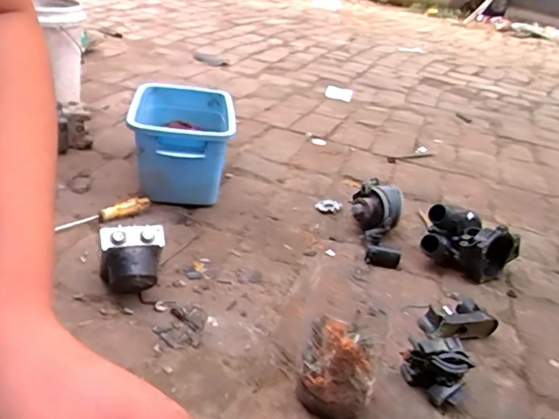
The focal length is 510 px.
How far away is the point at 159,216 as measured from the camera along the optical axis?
0.945 meters

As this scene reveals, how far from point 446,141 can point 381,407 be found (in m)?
1.155

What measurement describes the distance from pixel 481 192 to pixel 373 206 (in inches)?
16.39

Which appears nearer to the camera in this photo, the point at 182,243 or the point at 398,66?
the point at 182,243

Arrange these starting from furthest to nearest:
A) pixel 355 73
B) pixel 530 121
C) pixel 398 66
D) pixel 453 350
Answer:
pixel 398 66 > pixel 355 73 > pixel 530 121 > pixel 453 350

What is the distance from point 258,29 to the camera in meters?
2.774

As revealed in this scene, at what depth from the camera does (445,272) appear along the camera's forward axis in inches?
35.43

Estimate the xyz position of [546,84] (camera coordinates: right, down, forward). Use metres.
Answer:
(1.241, -0.581, 2.402)

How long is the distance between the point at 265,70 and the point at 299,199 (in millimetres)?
1193

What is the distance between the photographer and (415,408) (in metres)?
0.620

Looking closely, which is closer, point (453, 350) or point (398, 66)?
point (453, 350)

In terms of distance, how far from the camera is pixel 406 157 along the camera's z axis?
4.581 ft

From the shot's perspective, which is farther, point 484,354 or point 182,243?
point 182,243

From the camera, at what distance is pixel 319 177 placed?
118.5cm

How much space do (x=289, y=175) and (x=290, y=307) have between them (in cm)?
48.9

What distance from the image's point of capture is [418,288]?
85.2 cm

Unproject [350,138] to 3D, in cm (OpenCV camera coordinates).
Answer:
(20.1, -20.1, 145.1)

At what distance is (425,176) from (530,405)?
0.728 meters

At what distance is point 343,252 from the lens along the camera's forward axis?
91.1cm

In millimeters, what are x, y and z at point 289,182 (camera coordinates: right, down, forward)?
(23, -61, 1159)

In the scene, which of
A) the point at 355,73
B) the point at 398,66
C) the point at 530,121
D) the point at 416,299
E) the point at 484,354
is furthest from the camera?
the point at 398,66

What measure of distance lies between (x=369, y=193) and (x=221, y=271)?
0.329 m

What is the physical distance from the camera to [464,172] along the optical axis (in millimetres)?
1346
